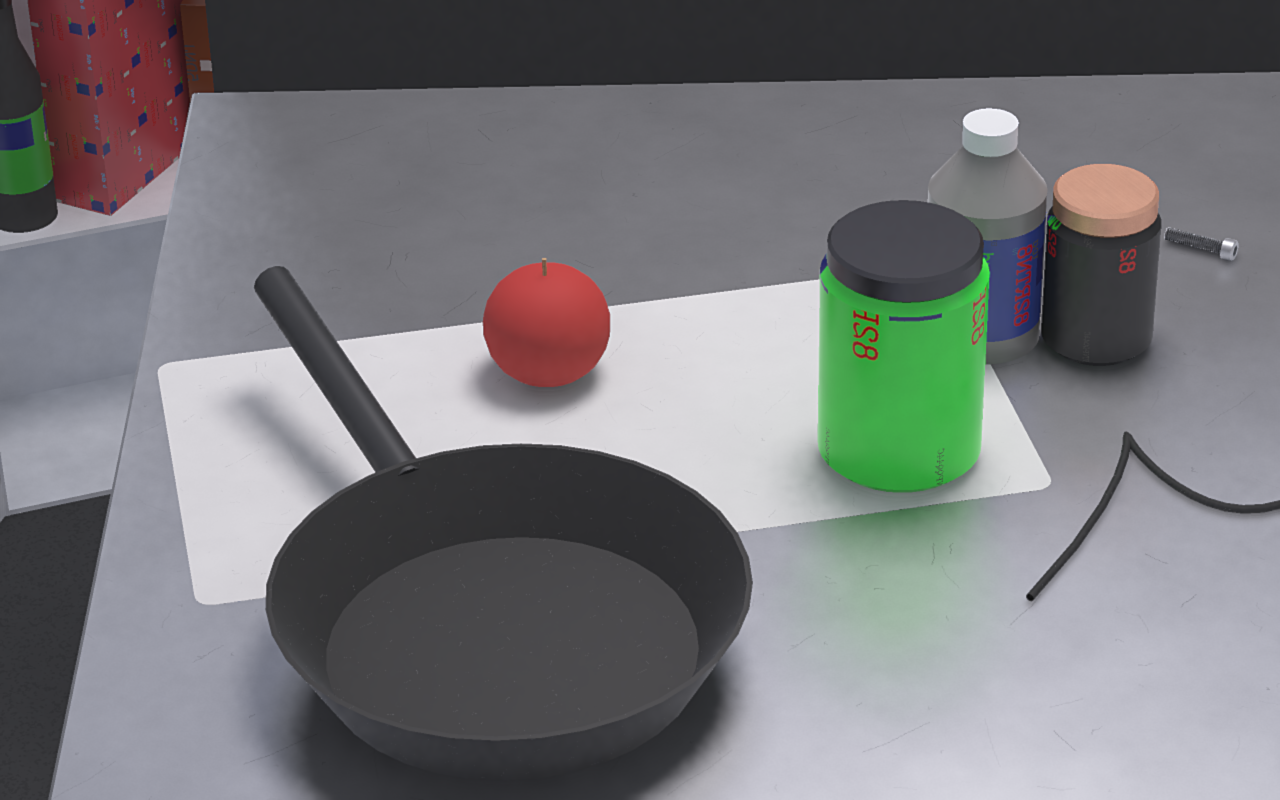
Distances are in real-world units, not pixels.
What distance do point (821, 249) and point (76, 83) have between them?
3.818ft

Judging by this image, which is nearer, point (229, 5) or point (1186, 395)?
point (1186, 395)

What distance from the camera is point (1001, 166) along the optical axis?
187.7 centimetres

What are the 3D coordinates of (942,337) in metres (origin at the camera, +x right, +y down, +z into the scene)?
(0.155, -0.032, 1.771)

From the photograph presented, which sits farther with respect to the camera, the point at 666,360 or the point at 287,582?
the point at 666,360

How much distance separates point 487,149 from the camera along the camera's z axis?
213.8 centimetres

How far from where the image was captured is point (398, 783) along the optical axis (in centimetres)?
164.3

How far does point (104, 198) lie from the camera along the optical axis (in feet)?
10.076

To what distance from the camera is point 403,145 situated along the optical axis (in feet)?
7.034

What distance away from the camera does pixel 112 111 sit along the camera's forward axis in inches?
119.68

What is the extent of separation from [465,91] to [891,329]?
0.521 meters

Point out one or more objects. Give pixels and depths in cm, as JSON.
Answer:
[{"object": "bolt", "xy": [1204, 243], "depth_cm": 201.7}]

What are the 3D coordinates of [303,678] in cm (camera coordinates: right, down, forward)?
(-16.0, 13.3, 164.0)

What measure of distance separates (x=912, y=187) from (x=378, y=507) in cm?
47.4

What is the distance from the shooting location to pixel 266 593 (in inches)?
66.67

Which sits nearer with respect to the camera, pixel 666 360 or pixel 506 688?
pixel 506 688

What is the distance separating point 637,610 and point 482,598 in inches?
3.14

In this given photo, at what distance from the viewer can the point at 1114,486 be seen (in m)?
1.825
